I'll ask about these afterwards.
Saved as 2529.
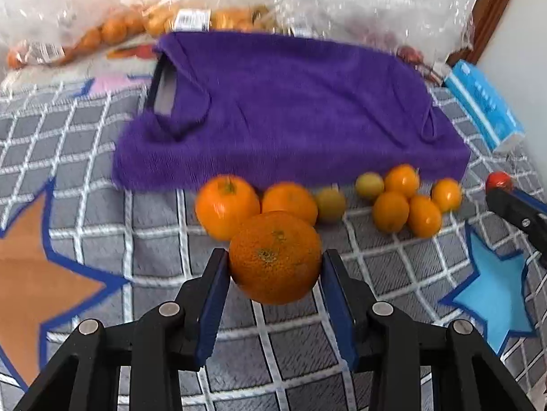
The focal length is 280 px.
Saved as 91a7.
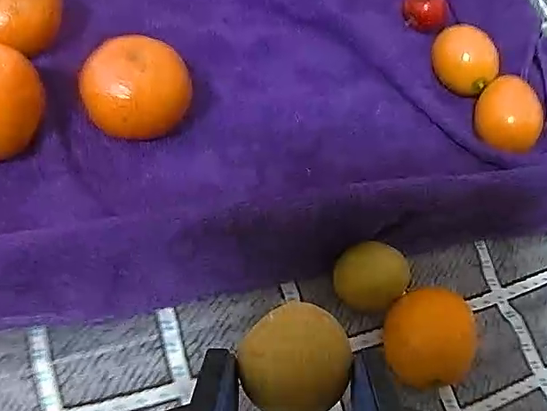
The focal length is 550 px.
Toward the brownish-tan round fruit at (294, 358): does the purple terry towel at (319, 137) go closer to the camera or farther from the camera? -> closer
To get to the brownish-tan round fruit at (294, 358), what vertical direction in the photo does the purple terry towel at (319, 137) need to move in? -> down
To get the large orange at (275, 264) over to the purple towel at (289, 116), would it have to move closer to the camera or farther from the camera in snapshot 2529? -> farther
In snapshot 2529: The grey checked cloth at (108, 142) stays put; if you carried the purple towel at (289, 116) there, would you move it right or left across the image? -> left
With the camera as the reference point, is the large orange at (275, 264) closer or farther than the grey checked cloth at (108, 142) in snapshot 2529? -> closer
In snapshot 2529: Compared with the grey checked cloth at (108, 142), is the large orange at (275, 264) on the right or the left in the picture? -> right
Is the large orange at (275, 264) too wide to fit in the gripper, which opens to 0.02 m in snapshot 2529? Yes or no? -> Yes
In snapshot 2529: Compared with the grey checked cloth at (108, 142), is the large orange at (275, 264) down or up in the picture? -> down
